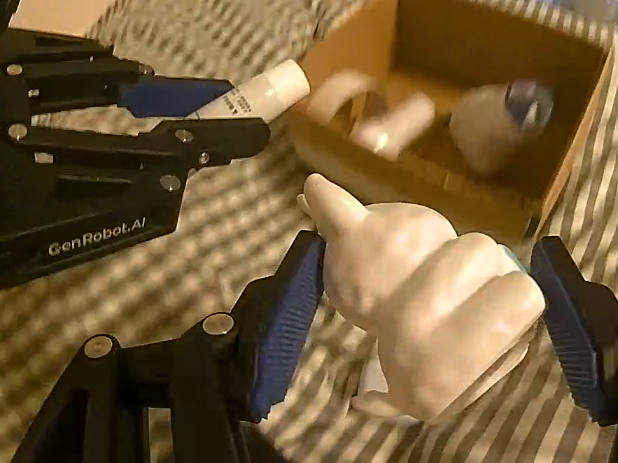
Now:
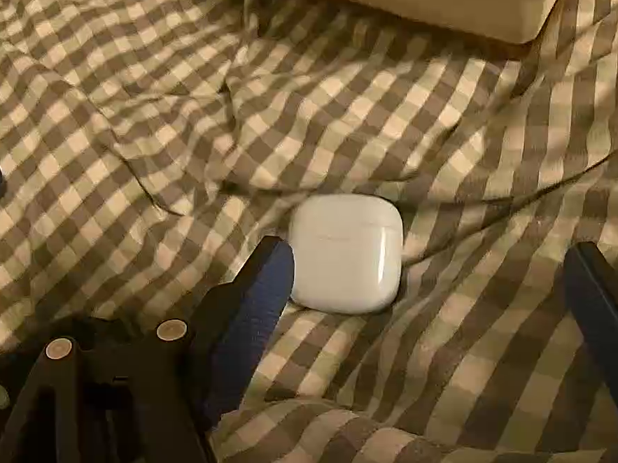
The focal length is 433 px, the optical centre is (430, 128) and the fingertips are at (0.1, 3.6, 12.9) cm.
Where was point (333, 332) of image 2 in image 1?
[388, 434]
